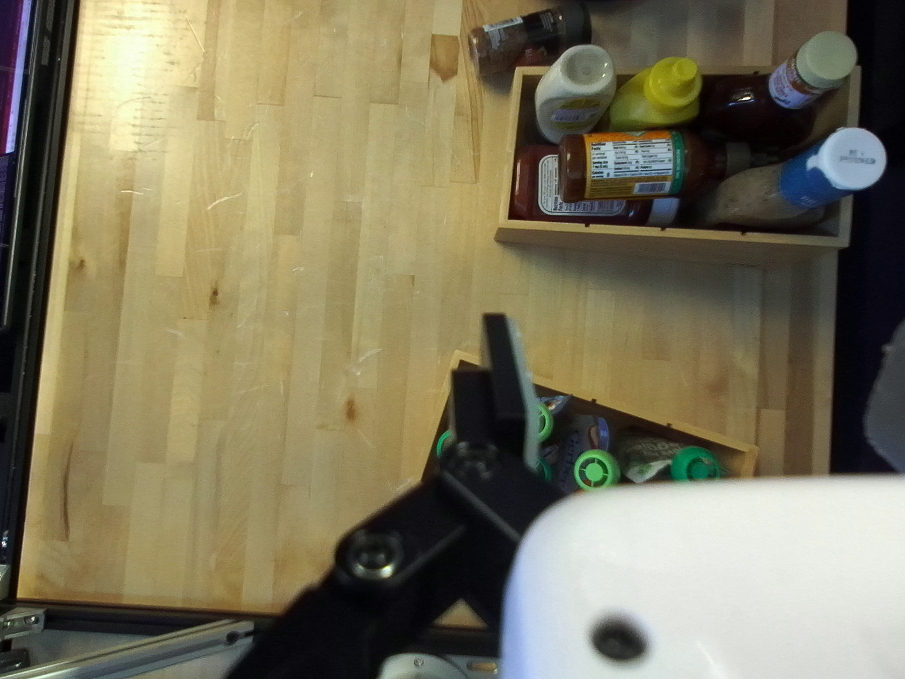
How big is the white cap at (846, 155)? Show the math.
True size ≈ 4.3 cm
Opposite edges: (826, 139), (877, 180)
Apparent size = √((877 - 826)² + (180 - 139)²) = 65 px
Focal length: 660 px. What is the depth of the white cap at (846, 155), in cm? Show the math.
Depth = focal length × true size / apparent size = 660 × 4.3 / 65 = 43.7 cm
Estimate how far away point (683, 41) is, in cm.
65.4
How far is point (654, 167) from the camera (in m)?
0.525
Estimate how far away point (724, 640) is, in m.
0.069
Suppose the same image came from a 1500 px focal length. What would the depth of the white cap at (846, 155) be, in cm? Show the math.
Depth = focal length × true size / apparent size = 1500 × 4.3 / 65 = 99.2 cm
